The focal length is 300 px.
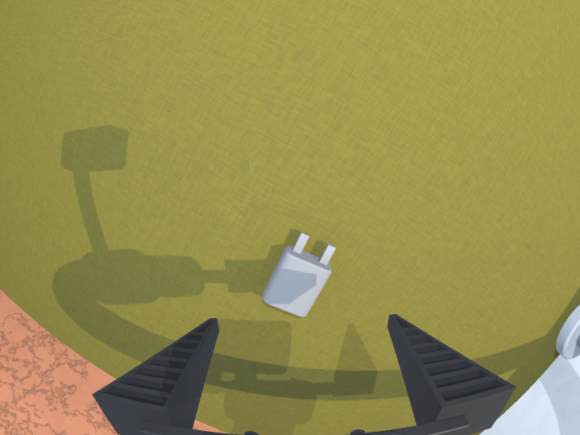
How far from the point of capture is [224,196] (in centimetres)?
22.3

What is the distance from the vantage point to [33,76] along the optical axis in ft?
0.636

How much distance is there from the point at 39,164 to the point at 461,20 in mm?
402

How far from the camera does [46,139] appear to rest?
212 mm

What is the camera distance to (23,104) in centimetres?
20.2

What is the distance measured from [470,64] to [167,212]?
273mm

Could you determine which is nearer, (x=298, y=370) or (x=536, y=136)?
(x=536, y=136)

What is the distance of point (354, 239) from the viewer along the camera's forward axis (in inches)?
9.04

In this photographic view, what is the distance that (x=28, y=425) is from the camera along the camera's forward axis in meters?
0.285

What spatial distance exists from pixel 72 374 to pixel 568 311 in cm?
84.9

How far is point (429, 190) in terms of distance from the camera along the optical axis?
21.6cm

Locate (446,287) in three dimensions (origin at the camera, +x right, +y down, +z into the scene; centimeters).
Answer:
(14.2, 6.3, 24.0)

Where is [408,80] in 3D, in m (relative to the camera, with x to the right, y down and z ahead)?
(0.087, -0.101, 0.194)

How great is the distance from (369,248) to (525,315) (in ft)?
0.719

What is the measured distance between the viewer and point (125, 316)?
0.261 meters

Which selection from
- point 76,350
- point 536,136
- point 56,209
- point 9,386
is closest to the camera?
point 536,136

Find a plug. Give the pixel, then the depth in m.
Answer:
(298, 278), 0.218 m

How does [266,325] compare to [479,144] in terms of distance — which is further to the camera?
[266,325]
